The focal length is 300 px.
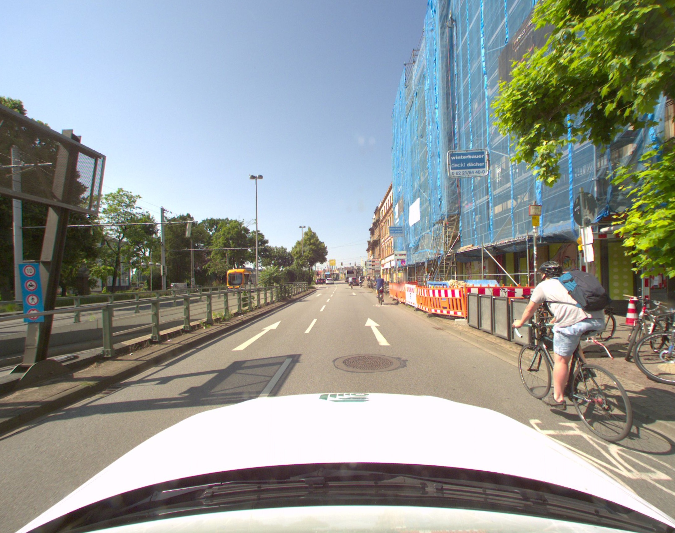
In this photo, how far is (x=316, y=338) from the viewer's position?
306 inches

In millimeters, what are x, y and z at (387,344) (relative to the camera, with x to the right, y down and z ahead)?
(1168, 1800, 7008)

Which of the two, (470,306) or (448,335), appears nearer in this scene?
(448,335)

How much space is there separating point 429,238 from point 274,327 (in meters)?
14.8

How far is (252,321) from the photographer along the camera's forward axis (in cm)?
1205

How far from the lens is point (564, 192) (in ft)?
27.7

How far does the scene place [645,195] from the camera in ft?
15.3

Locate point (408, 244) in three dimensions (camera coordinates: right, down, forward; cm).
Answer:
(664, -205, 2858)

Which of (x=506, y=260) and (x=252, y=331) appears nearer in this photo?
(x=252, y=331)

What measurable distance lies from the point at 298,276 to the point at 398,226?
57.5ft

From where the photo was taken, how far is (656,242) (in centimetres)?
446

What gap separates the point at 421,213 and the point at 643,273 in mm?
19207

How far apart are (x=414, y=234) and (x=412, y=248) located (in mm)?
1198

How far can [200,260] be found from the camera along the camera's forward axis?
4661cm

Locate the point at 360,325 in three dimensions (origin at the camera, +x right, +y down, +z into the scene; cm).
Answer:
(77, 198, 1018)

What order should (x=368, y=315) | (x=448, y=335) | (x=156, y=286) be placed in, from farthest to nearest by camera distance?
(x=156, y=286) → (x=368, y=315) → (x=448, y=335)

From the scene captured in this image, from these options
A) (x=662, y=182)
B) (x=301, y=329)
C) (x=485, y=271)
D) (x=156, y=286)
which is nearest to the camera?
(x=662, y=182)

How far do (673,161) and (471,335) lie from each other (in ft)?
15.6

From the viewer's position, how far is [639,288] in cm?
729

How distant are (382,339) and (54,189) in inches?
276

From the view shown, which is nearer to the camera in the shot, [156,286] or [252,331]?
[252,331]

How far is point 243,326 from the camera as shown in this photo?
35.7ft

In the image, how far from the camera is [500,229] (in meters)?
11.7
